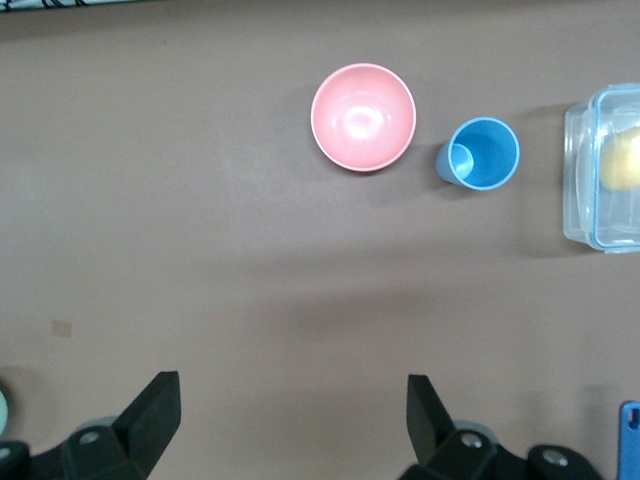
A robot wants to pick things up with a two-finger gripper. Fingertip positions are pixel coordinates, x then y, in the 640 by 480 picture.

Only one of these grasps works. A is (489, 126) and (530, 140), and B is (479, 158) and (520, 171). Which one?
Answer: B

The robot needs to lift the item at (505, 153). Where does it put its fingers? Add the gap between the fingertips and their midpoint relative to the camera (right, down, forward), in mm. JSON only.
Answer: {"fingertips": [[452, 127], [479, 190]], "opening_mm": 90, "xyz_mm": [189, -108, 507]}

